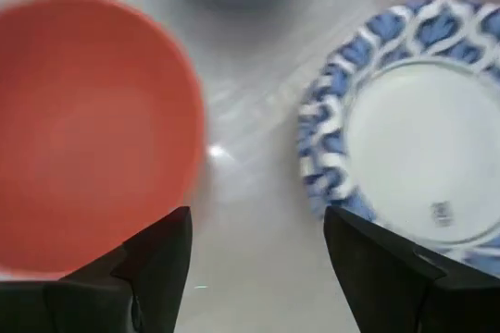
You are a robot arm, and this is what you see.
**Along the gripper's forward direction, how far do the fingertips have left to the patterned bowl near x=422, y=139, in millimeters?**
126mm

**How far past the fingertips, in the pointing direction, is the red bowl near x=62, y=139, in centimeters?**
12.4cm

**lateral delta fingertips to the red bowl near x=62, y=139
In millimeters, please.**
left: 138mm

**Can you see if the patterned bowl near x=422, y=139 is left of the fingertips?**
no

